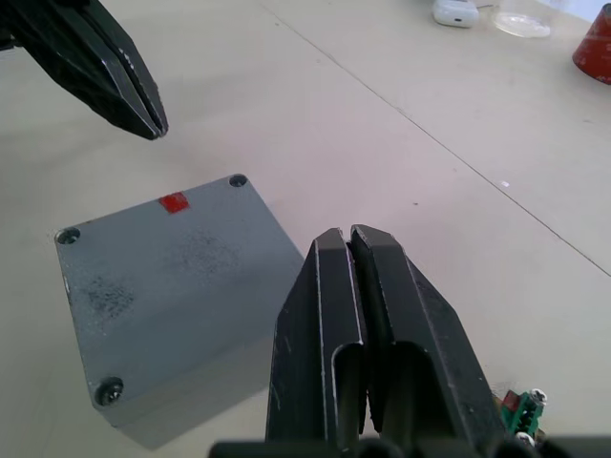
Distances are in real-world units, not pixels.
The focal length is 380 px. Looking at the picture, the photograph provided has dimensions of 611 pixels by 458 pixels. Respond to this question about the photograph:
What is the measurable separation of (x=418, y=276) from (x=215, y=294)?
0.245ft

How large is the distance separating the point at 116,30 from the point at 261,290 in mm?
117

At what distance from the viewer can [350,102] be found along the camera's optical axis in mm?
309

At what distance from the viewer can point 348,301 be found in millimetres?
65

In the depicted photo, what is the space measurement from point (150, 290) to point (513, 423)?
0.144 meters

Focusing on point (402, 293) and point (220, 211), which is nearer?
point (402, 293)

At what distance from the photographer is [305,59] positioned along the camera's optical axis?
354 millimetres

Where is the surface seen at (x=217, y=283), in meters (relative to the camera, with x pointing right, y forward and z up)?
(-0.030, 0.127, -0.020)

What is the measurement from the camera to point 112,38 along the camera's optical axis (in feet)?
0.458

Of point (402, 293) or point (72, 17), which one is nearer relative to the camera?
point (402, 293)

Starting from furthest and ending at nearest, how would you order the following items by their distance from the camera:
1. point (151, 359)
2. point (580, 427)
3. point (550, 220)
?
point (550, 220) > point (580, 427) > point (151, 359)

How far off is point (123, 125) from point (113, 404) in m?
0.099

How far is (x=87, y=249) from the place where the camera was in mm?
131

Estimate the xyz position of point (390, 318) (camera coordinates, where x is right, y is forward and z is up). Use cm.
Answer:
(1.4, 6.2, -1.5)

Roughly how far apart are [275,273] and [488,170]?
20.3 cm

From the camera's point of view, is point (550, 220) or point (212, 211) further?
point (550, 220)

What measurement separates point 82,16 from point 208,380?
0.451ft

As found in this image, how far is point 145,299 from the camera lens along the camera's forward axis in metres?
0.121

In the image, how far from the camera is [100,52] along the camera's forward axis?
134mm

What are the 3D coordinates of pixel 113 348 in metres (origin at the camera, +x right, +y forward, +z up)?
(-0.057, 0.110, -0.037)

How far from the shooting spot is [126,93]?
0.139 metres

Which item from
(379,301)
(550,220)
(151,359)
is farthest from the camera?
(550,220)

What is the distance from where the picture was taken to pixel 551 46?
42.0 centimetres
